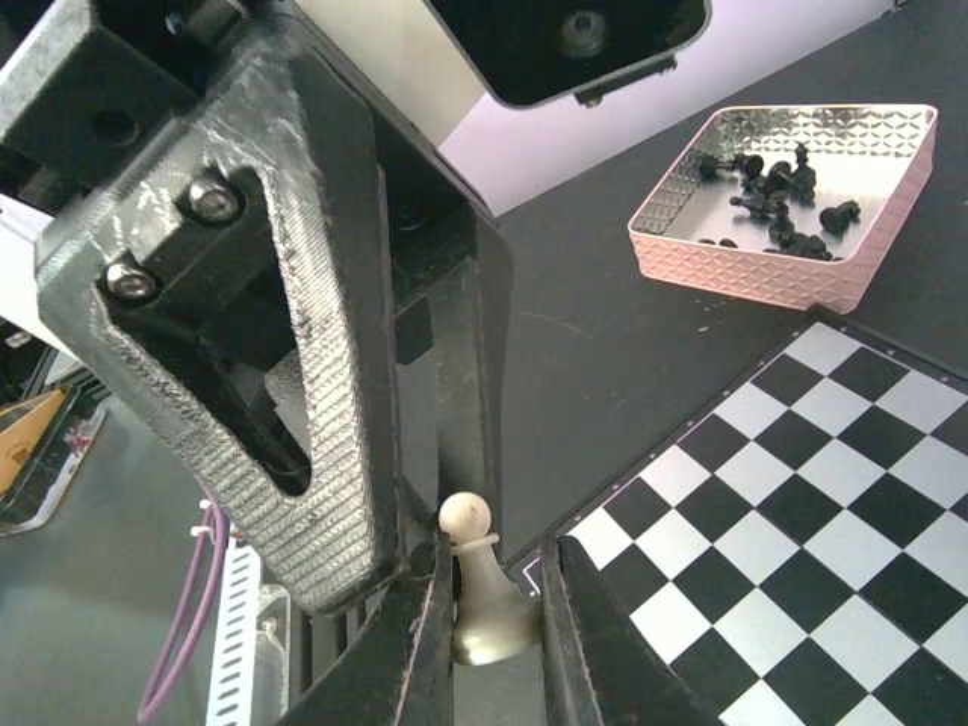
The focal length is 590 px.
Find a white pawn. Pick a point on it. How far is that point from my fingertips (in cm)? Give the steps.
Where the fingertips would meet: pixel (495, 570), depth ≈ 9.6 cm
White pawn: pixel (499, 623), depth ≈ 8.4 cm
Forward = object depth − fingertip depth = 8.4 − 9.6 = -1.2 cm
Right of the fingertips ≈ 0.0 cm
Down from the fingertips ≈ 0.4 cm
Straight-line distance = √(forward² + right² + down²) = √((-1.2)² + 0.0² + 0.4²) = 1.3 cm
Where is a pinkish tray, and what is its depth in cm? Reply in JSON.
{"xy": [871, 152], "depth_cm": 47.3}
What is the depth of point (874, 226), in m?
0.384
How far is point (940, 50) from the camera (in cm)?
54.1
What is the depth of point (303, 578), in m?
0.079
